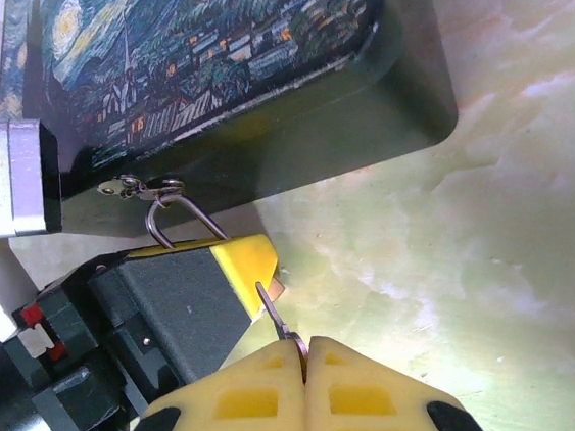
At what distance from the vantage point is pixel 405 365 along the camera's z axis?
0.165m

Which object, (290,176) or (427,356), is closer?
(427,356)

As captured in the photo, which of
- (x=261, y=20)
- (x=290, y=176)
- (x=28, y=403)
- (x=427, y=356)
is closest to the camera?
(x=261, y=20)

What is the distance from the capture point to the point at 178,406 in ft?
0.213

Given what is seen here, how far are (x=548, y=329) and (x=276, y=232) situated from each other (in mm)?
127

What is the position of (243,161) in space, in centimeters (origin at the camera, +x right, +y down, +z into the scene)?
(-1.7, -2.1, 15.5)

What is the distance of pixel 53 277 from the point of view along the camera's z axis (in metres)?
0.355

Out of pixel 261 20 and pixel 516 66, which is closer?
pixel 261 20

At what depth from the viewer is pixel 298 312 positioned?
7.78 inches

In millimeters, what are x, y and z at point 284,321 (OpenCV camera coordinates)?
(-1, 53, 202)

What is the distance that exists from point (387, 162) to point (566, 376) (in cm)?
10.3

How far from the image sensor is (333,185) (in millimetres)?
194

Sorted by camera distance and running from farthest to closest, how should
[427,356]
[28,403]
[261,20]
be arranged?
[427,356], [28,403], [261,20]

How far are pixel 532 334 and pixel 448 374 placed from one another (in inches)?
1.35

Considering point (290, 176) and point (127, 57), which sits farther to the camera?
point (290, 176)

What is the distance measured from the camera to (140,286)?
148mm

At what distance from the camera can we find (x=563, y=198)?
0.448 feet

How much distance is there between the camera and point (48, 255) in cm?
36.6

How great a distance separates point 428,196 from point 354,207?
0.034 metres

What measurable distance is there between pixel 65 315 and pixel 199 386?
0.266 ft

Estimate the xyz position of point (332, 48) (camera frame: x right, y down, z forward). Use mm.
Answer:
(12, -43, 101)

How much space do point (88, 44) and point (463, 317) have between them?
20.0 cm

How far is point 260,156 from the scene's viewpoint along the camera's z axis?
5.99 inches
